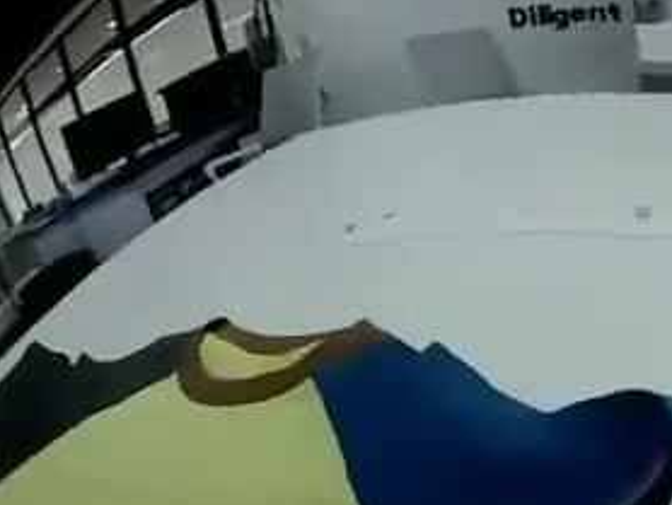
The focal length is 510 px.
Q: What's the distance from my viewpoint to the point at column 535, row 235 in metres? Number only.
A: 0.32
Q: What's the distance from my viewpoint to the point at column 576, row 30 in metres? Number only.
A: 2.10
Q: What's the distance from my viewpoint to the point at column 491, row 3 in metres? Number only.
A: 2.25
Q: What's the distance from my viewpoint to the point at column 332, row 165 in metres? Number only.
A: 0.71
